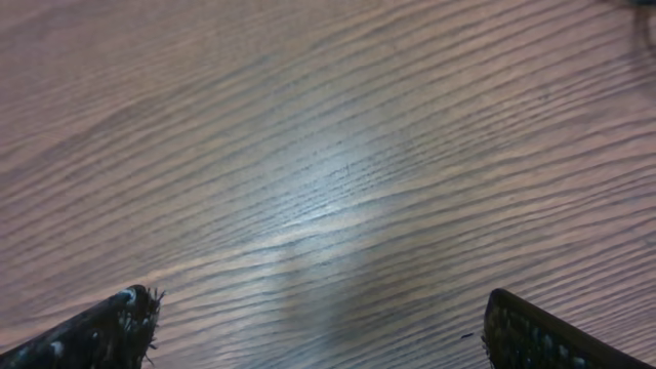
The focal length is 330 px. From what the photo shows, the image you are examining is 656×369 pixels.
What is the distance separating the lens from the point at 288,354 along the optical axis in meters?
0.203

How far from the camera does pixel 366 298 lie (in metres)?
0.206

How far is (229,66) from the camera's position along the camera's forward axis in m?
0.239

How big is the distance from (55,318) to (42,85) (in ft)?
0.552

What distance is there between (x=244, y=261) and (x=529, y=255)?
17.9 cm

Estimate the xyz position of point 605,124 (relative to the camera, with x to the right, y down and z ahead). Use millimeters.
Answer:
(183, -38, 215)

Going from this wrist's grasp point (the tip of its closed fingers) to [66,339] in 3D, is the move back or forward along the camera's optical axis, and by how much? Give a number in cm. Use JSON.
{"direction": "back", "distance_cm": 3.2}

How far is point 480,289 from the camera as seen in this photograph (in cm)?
20.3

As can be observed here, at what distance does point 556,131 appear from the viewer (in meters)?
0.216

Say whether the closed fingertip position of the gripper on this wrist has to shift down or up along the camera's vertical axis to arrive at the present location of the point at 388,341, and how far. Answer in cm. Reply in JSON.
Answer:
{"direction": "down", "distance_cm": 6.2}

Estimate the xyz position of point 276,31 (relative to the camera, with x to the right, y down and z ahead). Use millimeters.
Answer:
(-36, -110, 241)

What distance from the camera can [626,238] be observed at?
7.96 inches

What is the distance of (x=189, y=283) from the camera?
0.214 metres

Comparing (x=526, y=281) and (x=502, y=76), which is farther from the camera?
(x=502, y=76)

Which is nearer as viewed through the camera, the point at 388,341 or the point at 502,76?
the point at 388,341

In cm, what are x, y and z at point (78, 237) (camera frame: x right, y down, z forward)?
(-16.8, 3.7, 22.4)

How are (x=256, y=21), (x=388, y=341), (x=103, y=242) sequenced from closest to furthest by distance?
1. (x=388, y=341)
2. (x=103, y=242)
3. (x=256, y=21)

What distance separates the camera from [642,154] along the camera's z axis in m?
0.210

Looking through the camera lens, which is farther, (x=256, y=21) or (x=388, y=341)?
(x=256, y=21)

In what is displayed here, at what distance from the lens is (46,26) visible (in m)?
0.255

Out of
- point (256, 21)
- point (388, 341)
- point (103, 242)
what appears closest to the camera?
point (388, 341)

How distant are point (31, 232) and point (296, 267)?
186 millimetres

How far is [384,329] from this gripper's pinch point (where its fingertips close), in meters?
0.126

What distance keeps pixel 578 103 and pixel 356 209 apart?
6.45 inches

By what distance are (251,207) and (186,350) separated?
0.098 meters

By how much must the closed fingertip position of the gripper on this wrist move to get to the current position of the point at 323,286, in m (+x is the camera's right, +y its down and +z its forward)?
(-0.001, 0.030, 0.114)

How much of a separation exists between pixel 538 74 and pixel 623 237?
0.380 feet
